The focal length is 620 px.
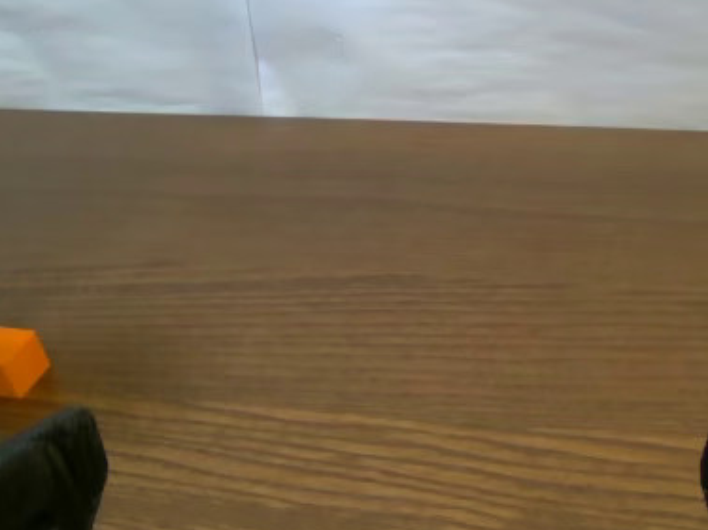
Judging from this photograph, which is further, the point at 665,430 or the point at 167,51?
the point at 167,51

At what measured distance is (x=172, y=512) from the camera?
284 millimetres

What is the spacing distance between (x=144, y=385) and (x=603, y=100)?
48.0cm

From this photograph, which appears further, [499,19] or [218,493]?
[499,19]

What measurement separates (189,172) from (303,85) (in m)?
0.152

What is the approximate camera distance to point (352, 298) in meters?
0.404

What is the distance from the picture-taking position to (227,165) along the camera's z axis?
568mm

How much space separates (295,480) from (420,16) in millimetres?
439

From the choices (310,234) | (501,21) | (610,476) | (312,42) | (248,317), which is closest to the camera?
(610,476)

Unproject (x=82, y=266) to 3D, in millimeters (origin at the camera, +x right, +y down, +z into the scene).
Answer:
(-191, 1, 452)

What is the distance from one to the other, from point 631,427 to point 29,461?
29.2 cm

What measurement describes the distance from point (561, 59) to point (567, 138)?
0.075 m

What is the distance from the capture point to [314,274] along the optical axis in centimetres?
42.8

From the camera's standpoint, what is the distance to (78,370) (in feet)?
1.203

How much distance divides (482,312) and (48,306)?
0.280 meters

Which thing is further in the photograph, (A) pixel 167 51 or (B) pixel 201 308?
(A) pixel 167 51

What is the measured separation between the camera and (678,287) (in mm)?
392

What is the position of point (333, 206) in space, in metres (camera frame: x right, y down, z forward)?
(-0.016, -0.047, 0.500)

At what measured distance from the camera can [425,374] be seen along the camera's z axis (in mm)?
345

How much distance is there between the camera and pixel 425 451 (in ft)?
0.996

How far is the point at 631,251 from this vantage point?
428mm

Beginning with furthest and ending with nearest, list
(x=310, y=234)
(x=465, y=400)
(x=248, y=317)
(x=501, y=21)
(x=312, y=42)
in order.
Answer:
(x=312, y=42) → (x=501, y=21) → (x=310, y=234) → (x=248, y=317) → (x=465, y=400)

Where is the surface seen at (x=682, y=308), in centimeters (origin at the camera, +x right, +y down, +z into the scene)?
(20.8, 2.7, 37.5)
